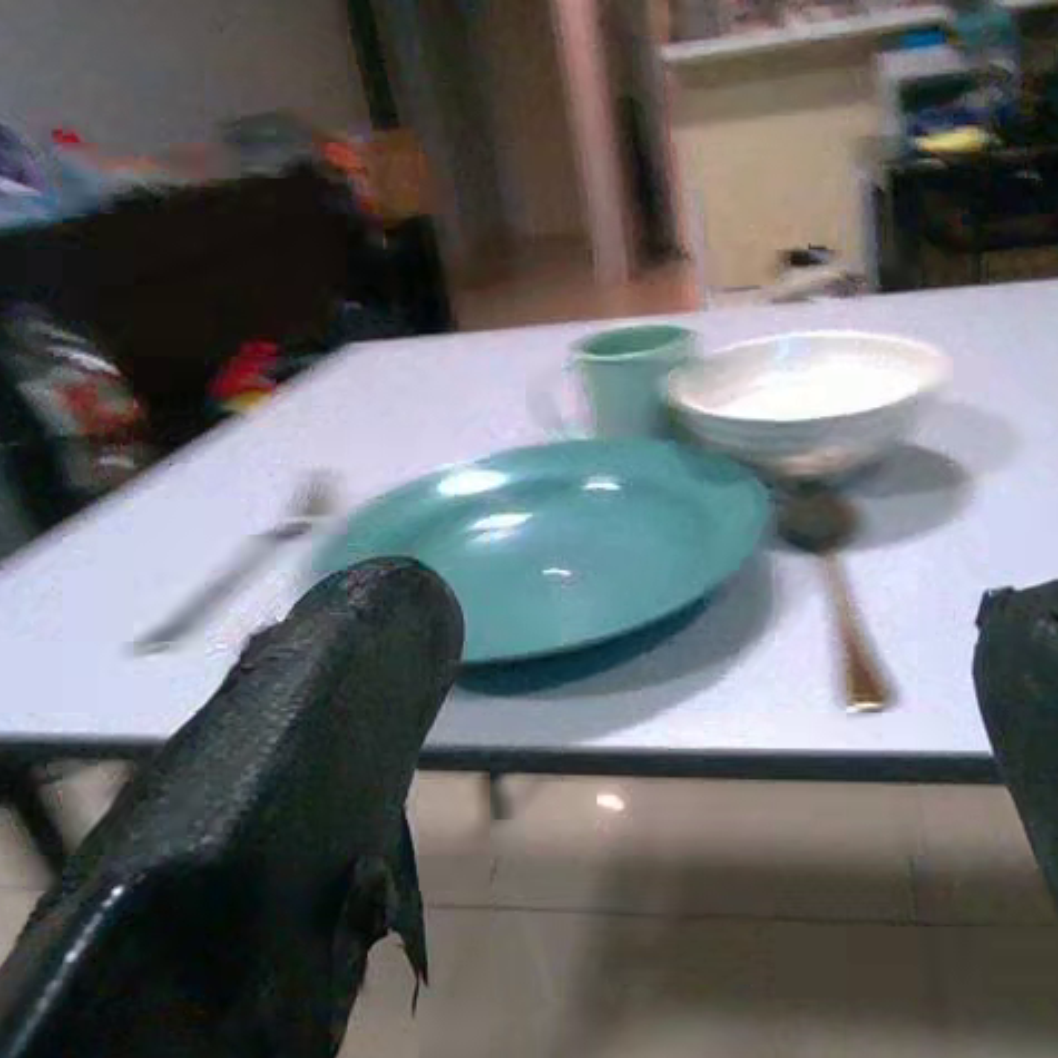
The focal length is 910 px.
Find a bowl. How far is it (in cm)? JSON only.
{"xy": [782, 402], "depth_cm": 56.5}
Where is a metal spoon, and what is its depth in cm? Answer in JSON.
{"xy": [312, 502], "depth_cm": 57.0}
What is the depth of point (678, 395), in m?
0.532
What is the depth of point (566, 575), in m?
0.443
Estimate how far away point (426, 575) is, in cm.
9.5
